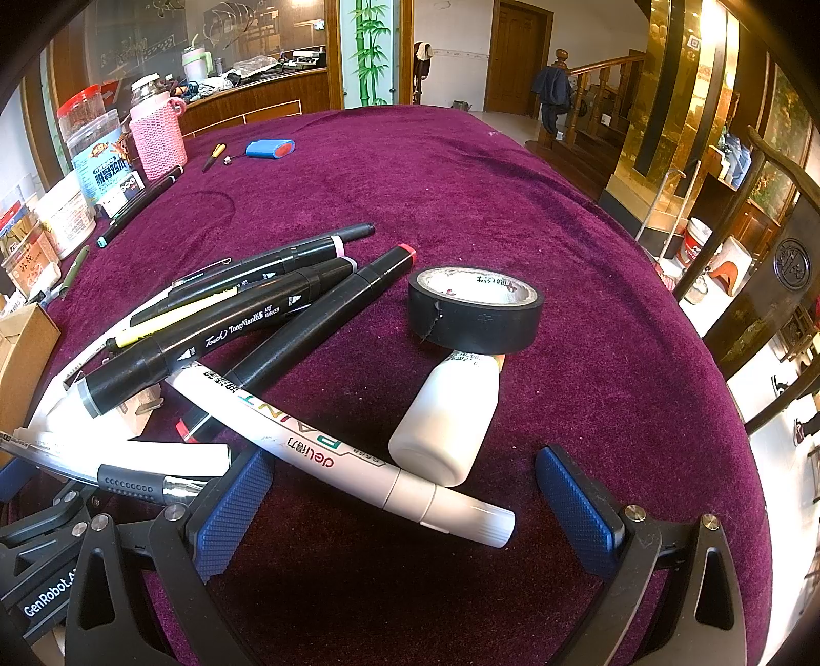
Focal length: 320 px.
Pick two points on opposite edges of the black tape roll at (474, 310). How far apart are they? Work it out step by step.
True span ≈ 5.2 cm
Edges: (407, 303), (540, 318)
Span in pixels = sqrt((540 - 407)^2 + (318 - 303)^2) = 134 px
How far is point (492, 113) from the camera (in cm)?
337.9
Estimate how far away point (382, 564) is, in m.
0.090
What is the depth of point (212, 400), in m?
0.096
